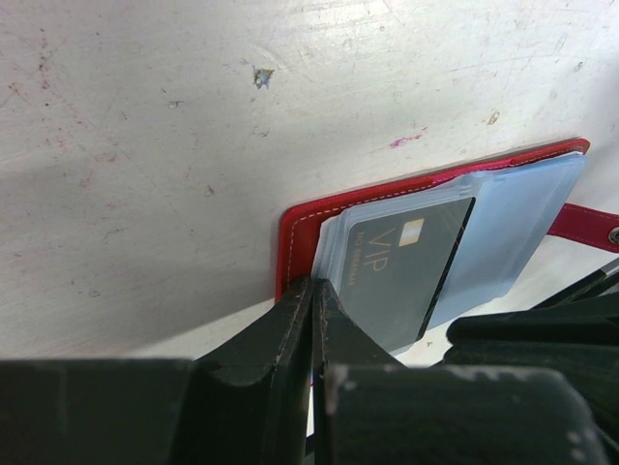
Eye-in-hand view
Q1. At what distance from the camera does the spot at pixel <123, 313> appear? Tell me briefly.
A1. Roughly 11.9 cm.

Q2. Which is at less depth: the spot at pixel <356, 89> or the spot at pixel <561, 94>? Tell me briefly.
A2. Going with the spot at pixel <356, 89>.

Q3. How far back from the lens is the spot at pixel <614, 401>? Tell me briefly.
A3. Around 15.0 cm.

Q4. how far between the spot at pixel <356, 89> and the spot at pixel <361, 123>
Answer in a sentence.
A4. That's roughly 1.1 cm.

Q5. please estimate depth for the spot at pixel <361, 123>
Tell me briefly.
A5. Estimated at 12.0 cm.

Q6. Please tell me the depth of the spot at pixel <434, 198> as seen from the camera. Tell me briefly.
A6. Maybe 15.1 cm.

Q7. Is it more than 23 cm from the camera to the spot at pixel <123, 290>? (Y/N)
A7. N

